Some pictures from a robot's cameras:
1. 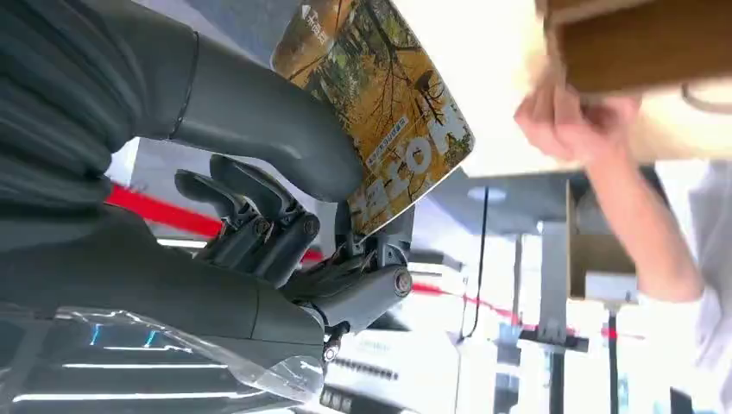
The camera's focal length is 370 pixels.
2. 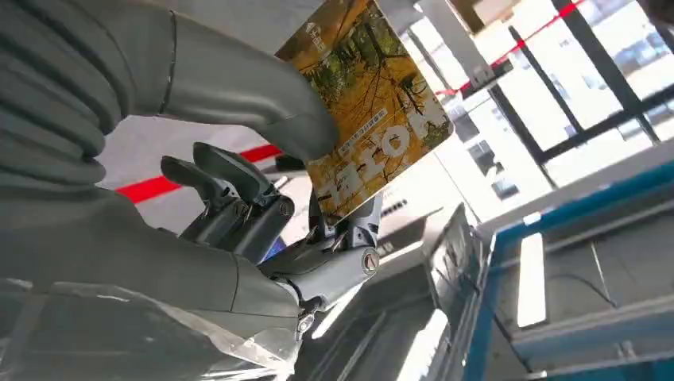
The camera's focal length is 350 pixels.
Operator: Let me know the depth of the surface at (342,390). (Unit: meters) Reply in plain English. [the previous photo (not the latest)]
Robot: About 5.12 metres.
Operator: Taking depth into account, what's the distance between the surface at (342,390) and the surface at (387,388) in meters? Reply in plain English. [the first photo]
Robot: approx 0.65 metres
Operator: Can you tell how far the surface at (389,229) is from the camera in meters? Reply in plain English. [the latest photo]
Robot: About 5.57 metres from the camera.
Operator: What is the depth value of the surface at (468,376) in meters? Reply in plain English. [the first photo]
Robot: Somewhere near 4.83 metres.
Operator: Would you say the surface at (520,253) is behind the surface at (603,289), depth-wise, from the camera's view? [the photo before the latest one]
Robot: Yes.
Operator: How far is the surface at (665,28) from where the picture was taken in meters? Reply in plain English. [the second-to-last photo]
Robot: The camera is 0.14 metres from the surface at (665,28).
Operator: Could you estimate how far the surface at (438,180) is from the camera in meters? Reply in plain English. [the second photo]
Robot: 5.22 metres from the camera.
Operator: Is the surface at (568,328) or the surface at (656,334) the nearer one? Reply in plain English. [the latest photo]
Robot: The surface at (656,334) is the nearer one.
